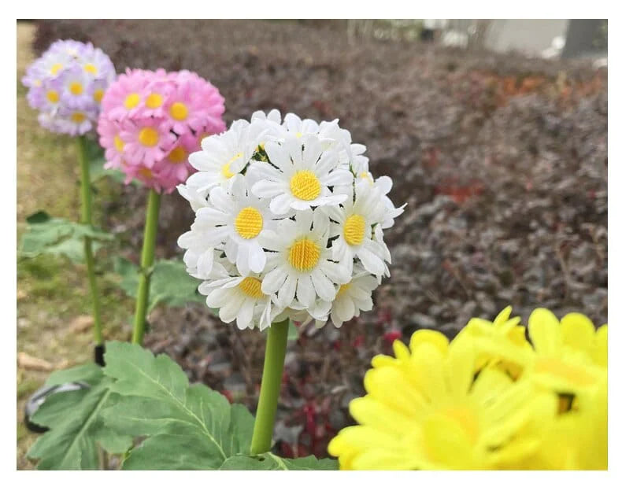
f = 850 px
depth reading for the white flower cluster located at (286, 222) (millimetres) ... 457
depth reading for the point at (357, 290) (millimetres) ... 492
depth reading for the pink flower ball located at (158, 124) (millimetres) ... 664
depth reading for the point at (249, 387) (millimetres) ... 883
